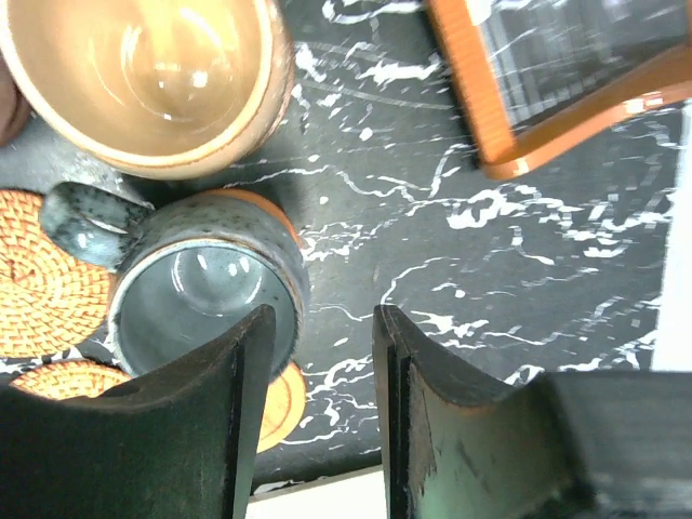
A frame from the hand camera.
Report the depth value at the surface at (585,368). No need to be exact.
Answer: 373 millimetres
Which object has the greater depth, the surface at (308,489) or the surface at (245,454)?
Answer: The surface at (308,489)
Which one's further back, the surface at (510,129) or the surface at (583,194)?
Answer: The surface at (583,194)
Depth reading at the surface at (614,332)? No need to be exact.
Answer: 369 millimetres
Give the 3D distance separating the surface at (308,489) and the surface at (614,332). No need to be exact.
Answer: 290 millimetres
